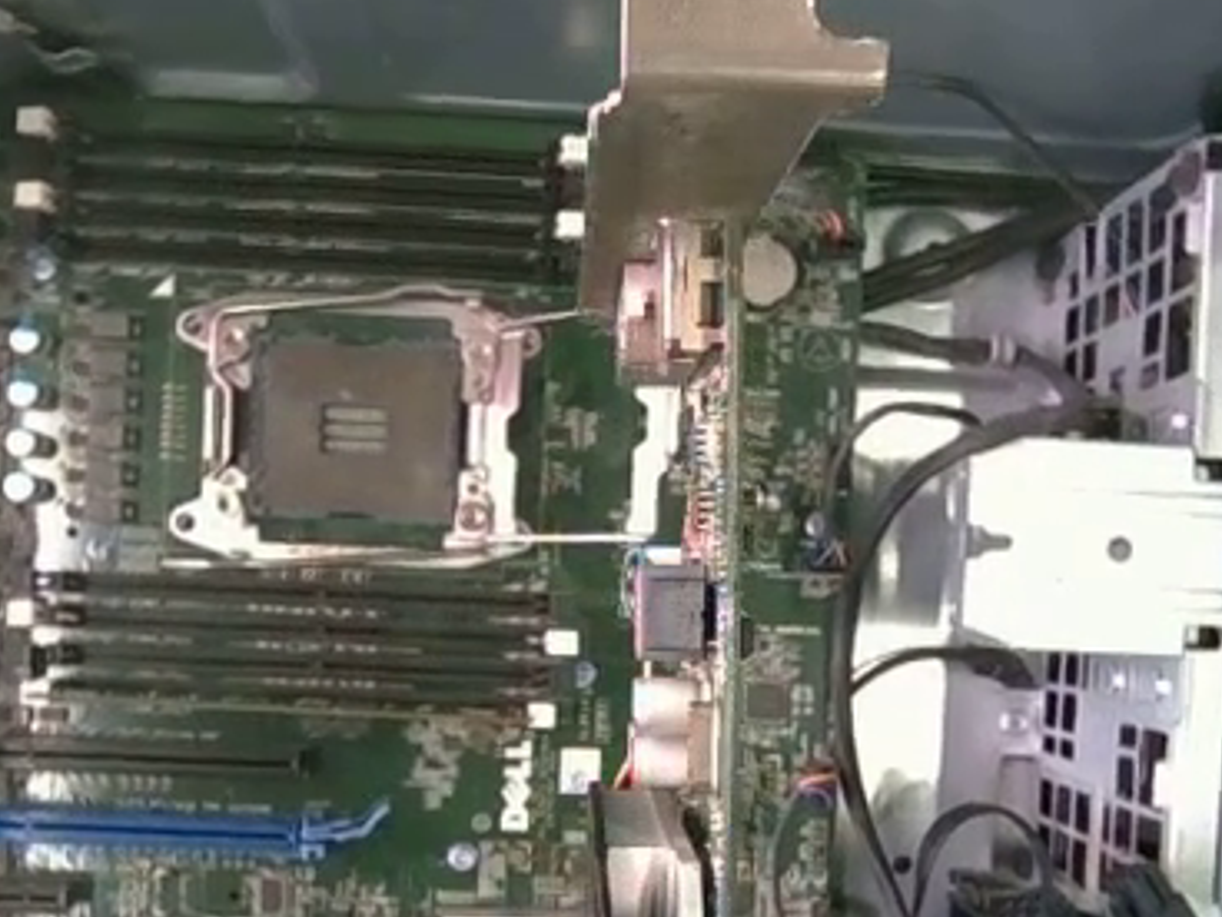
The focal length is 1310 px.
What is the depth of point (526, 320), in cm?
36.1
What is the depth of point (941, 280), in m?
0.387
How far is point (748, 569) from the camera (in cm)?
37.9
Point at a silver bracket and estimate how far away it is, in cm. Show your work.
Location: (1107, 546)
Opposite edges: (1138, 653), (1151, 447)
Apparent span = √((1151 - 1138)² + (653 - 447)²) = 206 px
Physical span ≈ 4.7 cm
Distance = focal length · physical span / apparent span = 1310 · 4.7 / 206 = 29.9 cm
